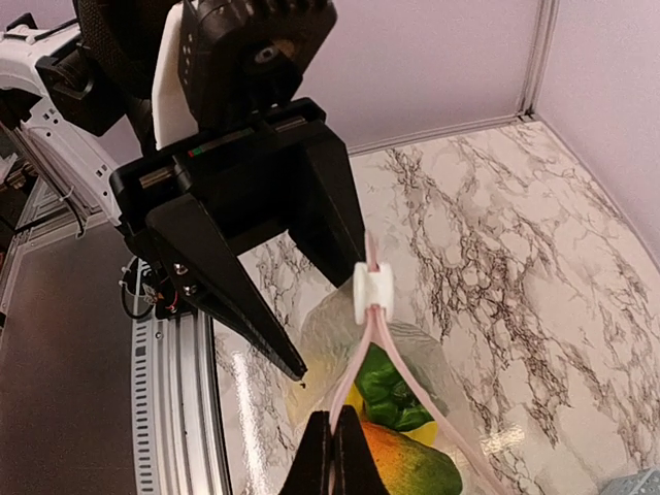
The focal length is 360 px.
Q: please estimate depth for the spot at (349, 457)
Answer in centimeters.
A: 6.9 cm.
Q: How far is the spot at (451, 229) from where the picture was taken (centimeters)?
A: 51.3 cm.
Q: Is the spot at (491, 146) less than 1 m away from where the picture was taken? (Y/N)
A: Y.
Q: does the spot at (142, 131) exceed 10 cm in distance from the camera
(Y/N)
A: Y.
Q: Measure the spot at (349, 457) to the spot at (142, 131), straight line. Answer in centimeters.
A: 17.9 cm.
